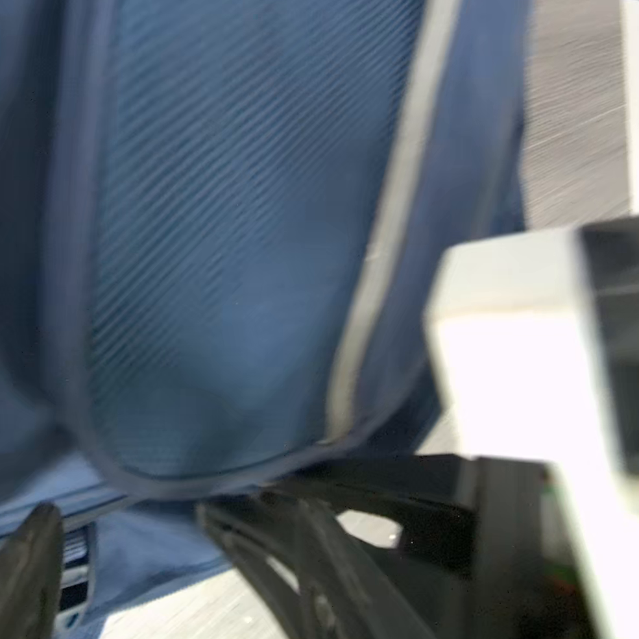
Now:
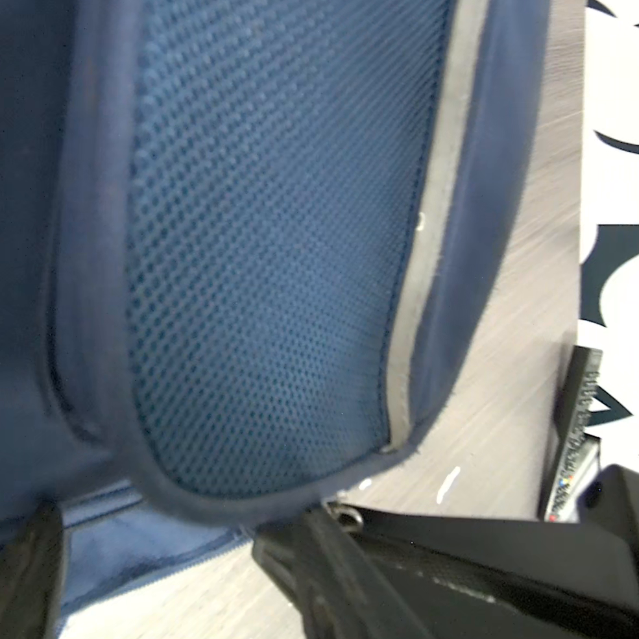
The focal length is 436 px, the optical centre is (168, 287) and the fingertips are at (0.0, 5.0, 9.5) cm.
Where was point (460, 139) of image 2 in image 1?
[414, 178]
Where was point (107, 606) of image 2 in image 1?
[137, 613]
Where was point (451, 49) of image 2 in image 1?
[410, 94]
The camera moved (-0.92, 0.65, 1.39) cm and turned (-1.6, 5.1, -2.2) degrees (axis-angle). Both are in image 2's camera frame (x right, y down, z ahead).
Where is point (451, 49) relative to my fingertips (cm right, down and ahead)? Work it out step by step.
In image 1: (410, 94)
Lens distortion: small
Corrected for the turn = (410, 94) rotated by (1.6, -5.1, 2.2) degrees = (371, 97)
Shift in x = 371 - 451 = -80 px
Pixels from centre = 371 - 168 = 203 px
Depth = (focal length * move right - pixels from centre * move ahead) / shift = (436 * (-0.92) - 203 * 1.39) / (-80) = (-401.12 - 282.17) / (-80) = -683.29 / (-80) = 8.5 cm
Right of the camera ~ 5.6 cm
Down from the camera ~ -4.4 cm
Offset = (right, down, depth) - fingertips = (5.6, -4.4, 8.5) - (0.0, 5.0, 9.5) = (5.6, -9.4, -1.0) cm
Between the fingers? no
